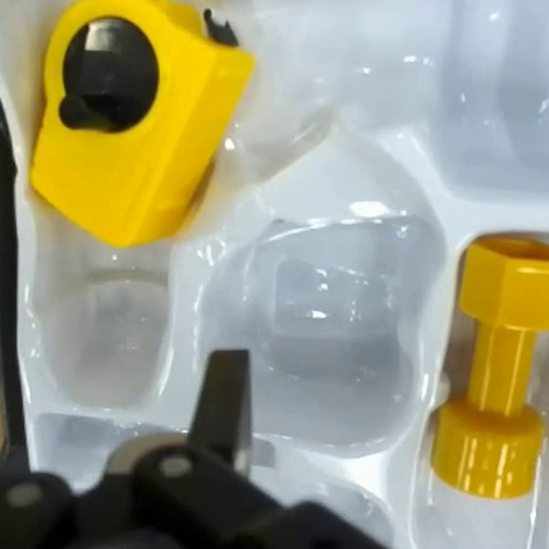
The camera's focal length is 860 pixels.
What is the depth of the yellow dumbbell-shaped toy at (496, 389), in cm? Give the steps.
True span ≈ 6.8 cm
Endpoints: (479, 496), (520, 239)
Apparent span = √((520 - 479)² + (496 - 239)²) = 260 px
Depth = focal length · true span / apparent span = 860 · 6.8 / 260 = 22.5 cm
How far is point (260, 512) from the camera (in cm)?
10.0
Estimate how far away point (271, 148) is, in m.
0.24
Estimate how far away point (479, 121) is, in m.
0.23
